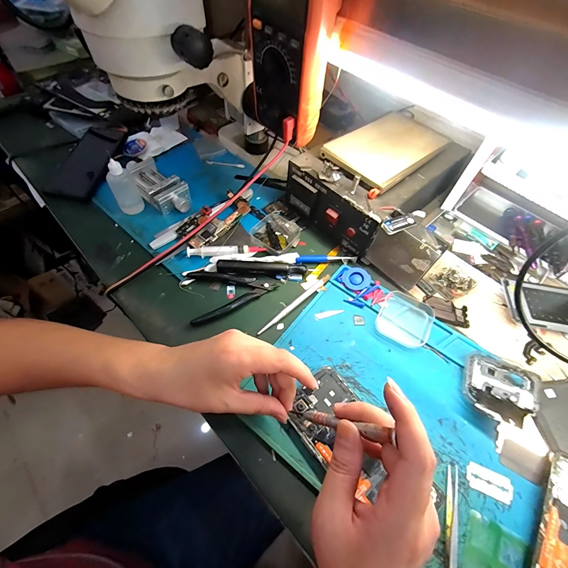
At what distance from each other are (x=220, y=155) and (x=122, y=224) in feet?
0.76

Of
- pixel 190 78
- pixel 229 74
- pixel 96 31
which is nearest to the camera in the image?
pixel 96 31

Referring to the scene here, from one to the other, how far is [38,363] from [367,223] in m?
0.39

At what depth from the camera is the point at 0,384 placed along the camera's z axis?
0.28m

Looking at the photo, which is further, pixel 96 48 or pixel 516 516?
pixel 96 48

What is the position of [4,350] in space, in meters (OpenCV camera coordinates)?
(-0.263, 0.062, 0.270)

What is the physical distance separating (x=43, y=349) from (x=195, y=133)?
19.69 inches

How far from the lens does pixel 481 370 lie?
33.5 cm

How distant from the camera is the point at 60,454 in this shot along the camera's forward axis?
0.93 metres

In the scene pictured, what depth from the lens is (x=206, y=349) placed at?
251 millimetres

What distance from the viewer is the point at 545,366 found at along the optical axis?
14.10 inches

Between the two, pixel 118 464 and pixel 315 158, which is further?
pixel 118 464

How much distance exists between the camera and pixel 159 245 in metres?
0.42

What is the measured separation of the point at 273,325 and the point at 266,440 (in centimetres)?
13.1

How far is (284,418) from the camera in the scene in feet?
0.88

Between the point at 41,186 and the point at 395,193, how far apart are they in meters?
0.57

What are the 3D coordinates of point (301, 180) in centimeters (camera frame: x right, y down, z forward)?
(2.6, -15.3, 42.3)

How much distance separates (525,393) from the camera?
311 millimetres

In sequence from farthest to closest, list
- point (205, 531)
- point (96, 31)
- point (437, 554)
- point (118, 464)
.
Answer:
point (118, 464)
point (205, 531)
point (96, 31)
point (437, 554)

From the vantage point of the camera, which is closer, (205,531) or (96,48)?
(96,48)

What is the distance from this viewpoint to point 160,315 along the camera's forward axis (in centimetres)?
37.0

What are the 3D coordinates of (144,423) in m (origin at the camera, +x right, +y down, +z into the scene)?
(-0.476, 0.476, 0.980)

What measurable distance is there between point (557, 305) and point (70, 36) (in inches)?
44.93
